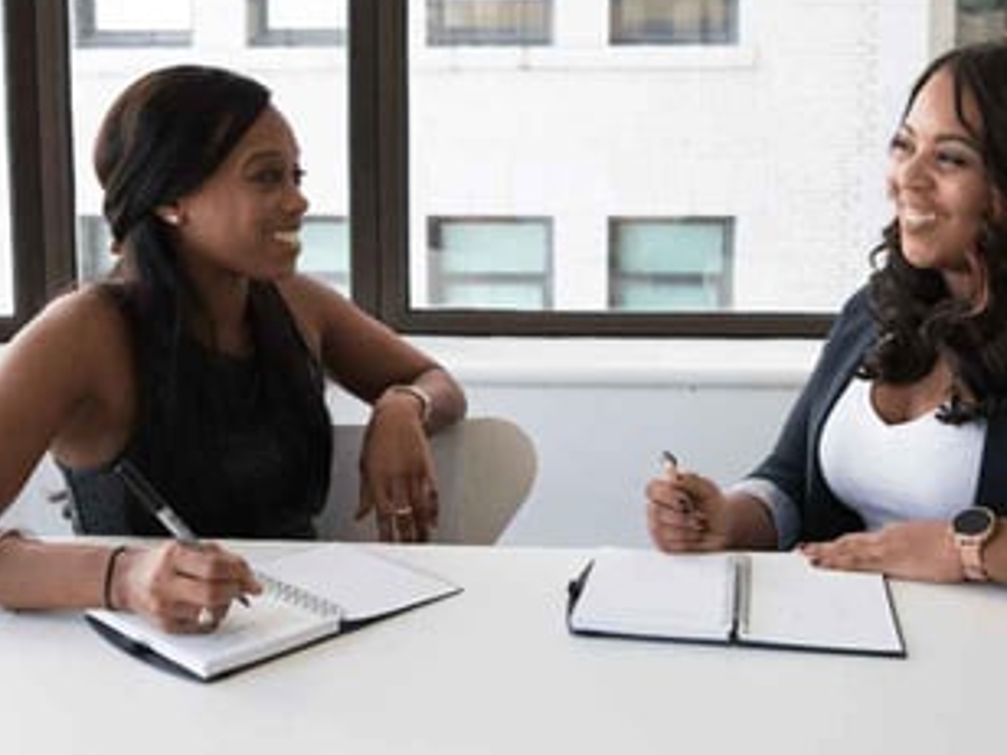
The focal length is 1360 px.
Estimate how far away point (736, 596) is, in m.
1.34
